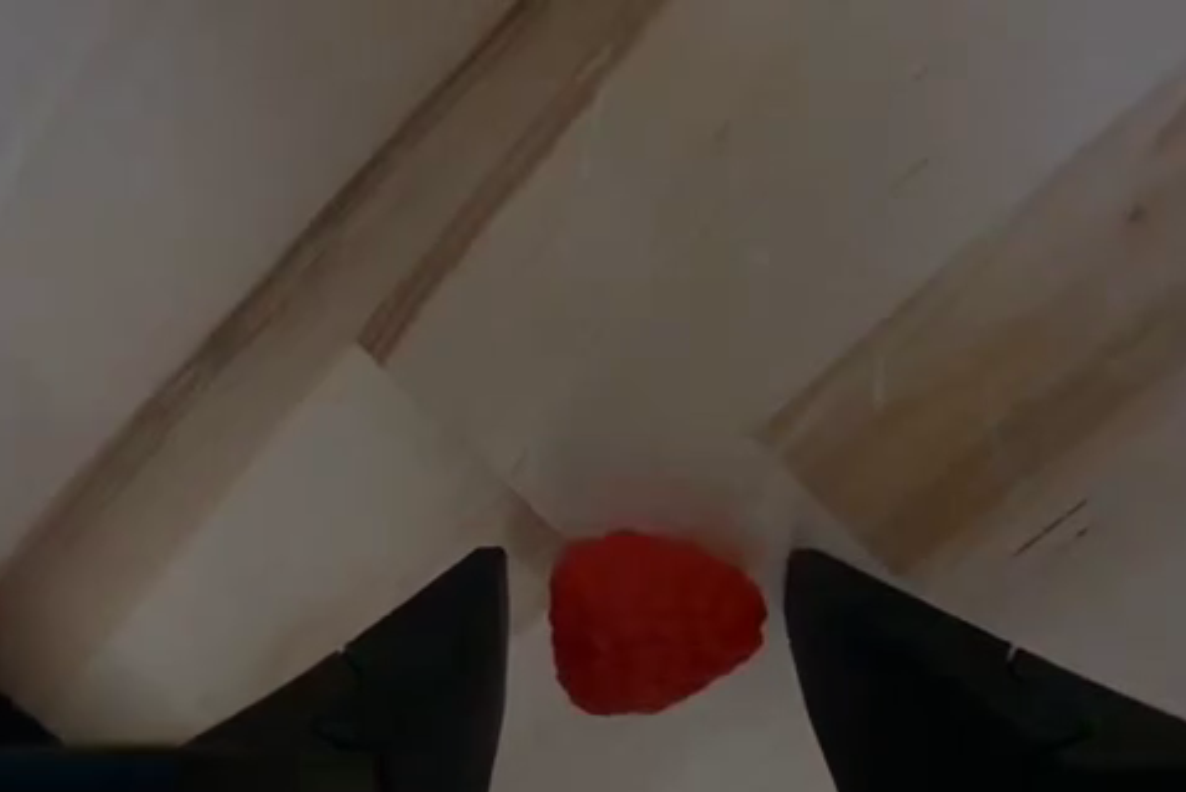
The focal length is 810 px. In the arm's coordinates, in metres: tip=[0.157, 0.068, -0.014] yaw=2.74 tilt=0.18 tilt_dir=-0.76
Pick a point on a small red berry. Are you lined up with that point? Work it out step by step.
Small red berry: pixel (651, 624)
Spot straight below the gripper: (650, 594)
Gap right in the image ≈ 0.002 m
Gap up in the image ≈ 0.003 m
Image right, in the arm's axes = (cos(yaw), sin(yaw)) = (cos(2.74), sin(2.74)) = (-0.920, 0.391)
Image up, in the arm's axes = (-sin(yaw), cos(yaw)) = (-0.391, -0.920)
Move = gap right × image right + gap up × image up = 0.002 × (-0.920, 0.391) + 0.003 × (-0.391, -0.920) = (-0.003, -0.002) m
Goal = tip + move = (0.157, 0.068) + (-0.003, -0.002) = (0.154, 0.066) m
Distance to move = √((-0.003)² + (-0.002)²) = 0.004 m
Lined up (within 0.02 m)? 0.004 < 0.02, so yes
